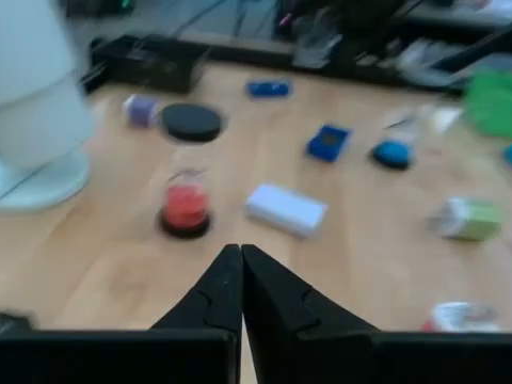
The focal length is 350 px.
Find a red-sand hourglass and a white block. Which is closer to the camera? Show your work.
Red-sand hourglass: pixel (192, 123), depth ≈ 22.6 cm
White block: pixel (277, 206), depth ≈ 29.3 cm
Depths: 22.6 < 29.3
Answer: red-sand hourglass
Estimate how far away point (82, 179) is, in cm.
32.3
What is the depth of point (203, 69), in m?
0.542
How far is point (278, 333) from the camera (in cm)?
6.6
